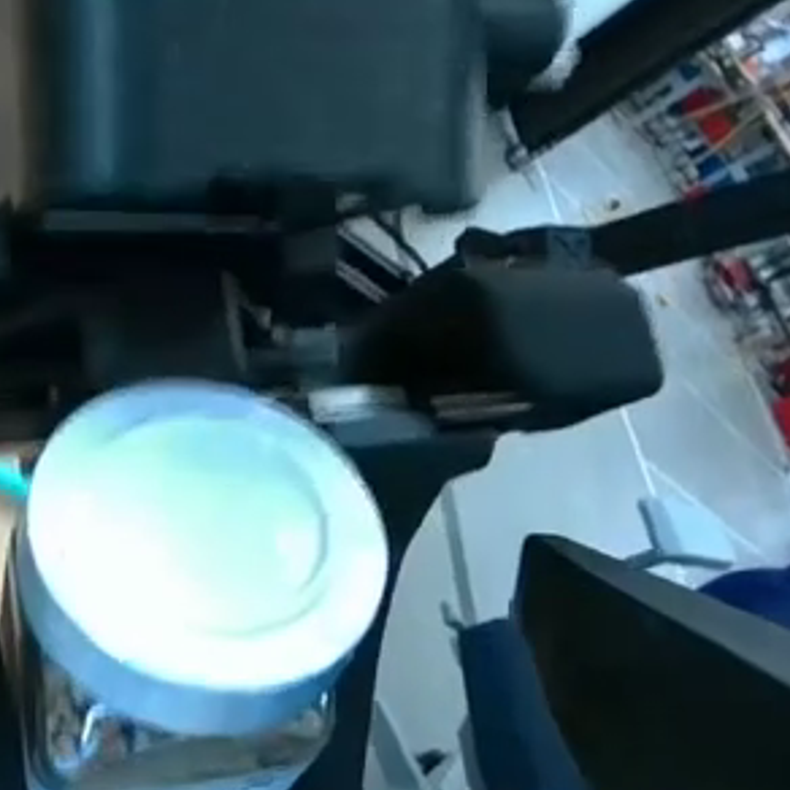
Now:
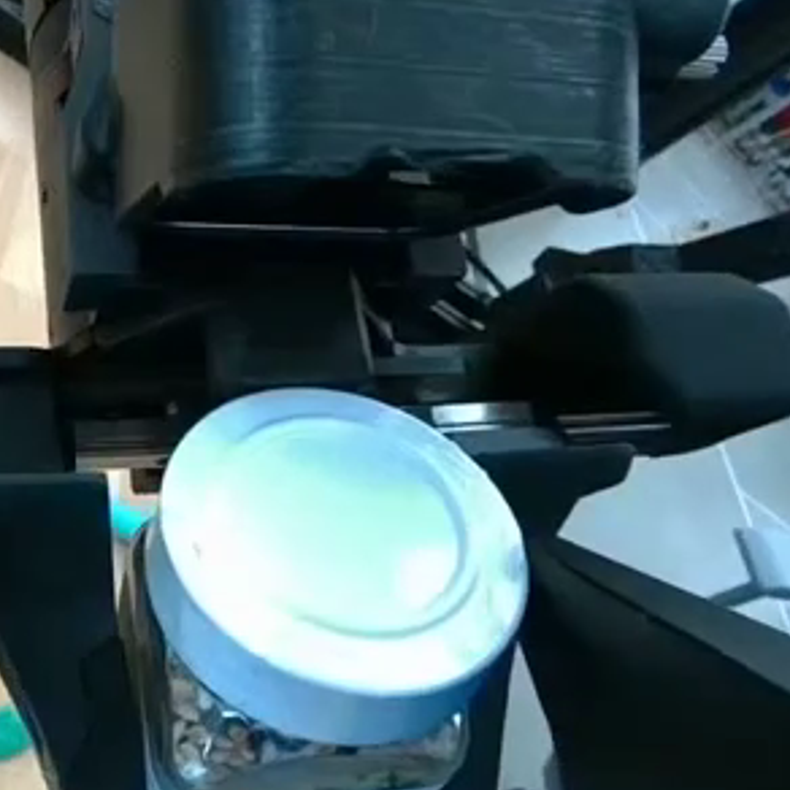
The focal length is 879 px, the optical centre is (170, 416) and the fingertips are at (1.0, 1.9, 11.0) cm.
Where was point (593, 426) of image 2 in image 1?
[465, 407]
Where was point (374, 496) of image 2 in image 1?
[238, 492]
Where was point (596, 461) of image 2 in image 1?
[455, 447]
